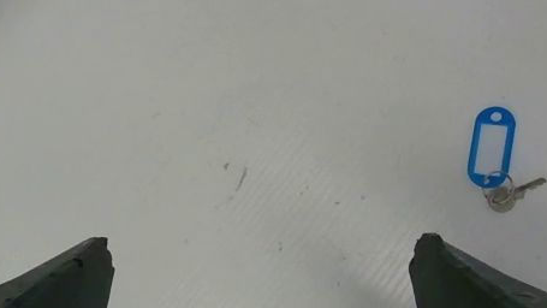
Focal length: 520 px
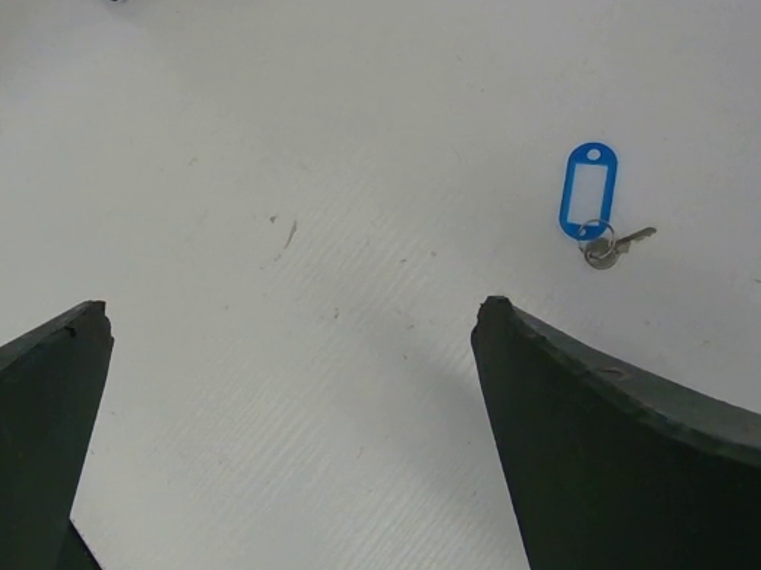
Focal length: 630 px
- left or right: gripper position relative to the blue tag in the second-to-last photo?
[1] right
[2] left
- [2] left
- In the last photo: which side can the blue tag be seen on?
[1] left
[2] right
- [2] right
